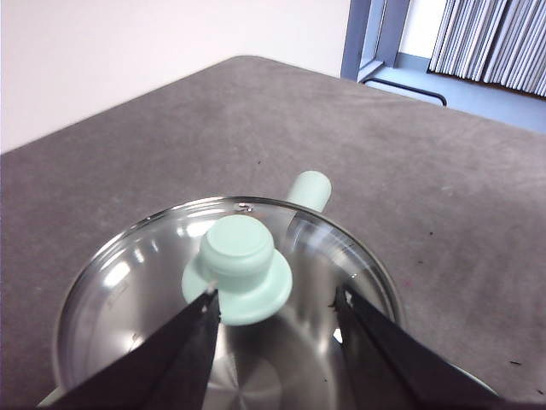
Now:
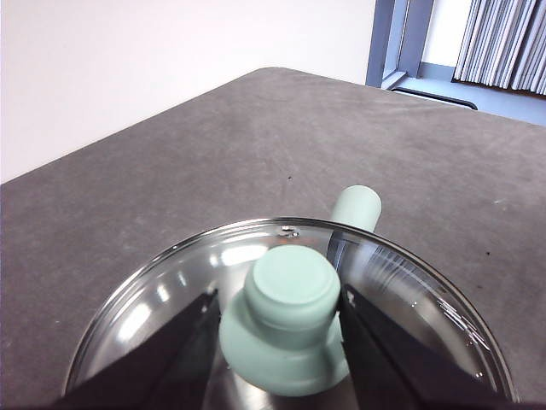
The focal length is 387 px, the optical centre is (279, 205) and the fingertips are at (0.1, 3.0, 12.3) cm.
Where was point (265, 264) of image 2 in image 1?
[216, 228]
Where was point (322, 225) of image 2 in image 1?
[272, 202]
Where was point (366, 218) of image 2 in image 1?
[317, 199]
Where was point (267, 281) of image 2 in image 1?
[217, 240]
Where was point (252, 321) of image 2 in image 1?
[207, 271]
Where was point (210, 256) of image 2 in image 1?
[177, 228]
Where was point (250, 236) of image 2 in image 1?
[212, 211]
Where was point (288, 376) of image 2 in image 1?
[236, 310]
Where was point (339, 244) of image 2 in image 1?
[286, 219]
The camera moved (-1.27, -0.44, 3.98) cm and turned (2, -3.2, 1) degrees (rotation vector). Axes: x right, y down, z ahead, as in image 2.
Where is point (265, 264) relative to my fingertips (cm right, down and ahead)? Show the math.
In image 1: (216, 228)
Lens distortion: small
With the camera's turn undone = (216, 228) rotated by (-2, 3.2, -1) degrees = (238, 242)
Parallax in x = 238 - 265 = -27 px
Pixels from centre = 238 - 279 = -41 px
Depth = (focal length * move right - pixels from centre * move ahead) / parallax = (387 * (-1.27) - (-41) * 3.98) / (-27) = (-491.49 - (-163.18)) / (-27) = -328.31 / (-27) = 12.2 cm
Right of the camera = (x - centre x) * depth / focal length = (265 - 279) * 12.2 / 387 = -0.4 cm
Down from the camera = (y - centre y) * depth / focal length = (264 - 205) * 12.2 / 387 = 1.9 cm
Offset = (right, down, depth) - fingertips = (-0.4, 1.9, 12.2) - (0.1, 3.0, 12.3) = (-0.5, -1.1, -0.1) cm
Would the fingertips close on that exact spot? maybe
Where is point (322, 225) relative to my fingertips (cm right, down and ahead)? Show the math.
In image 1: (272, 202)
Lens distortion: small
With the camera's turn undone = (272, 202) rotated by (-2, 3.2, -1) degrees = (294, 215)
Parallax in x = 294 - 322 = -28 px
Pixels from centre = 294 - 279 = 15 px
Depth = (focal length * move right - pixels from centre * move ahead) / parallax = (387 * (-1.27) - 15 * 3.98) / (-28) = (-491.49 - 59.7) / (-28) = -551.19 / (-28) = 19.7 cm
Right of the camera = (x - centre x) * depth / focal length = (322 - 279) * 19.7 / 387 = 2.2 cm
Down from the camera = (y - centre y) * depth / focal length = (225 - 205) * 19.7 / 387 = 1.0 cm
Offset = (right, down, depth) - fingertips = (2.2, 1.0, 19.7) - (0.1, 3.0, 12.3) = (2.1, -2.0, 7.4) cm
Would the fingertips close on that exact spot? no
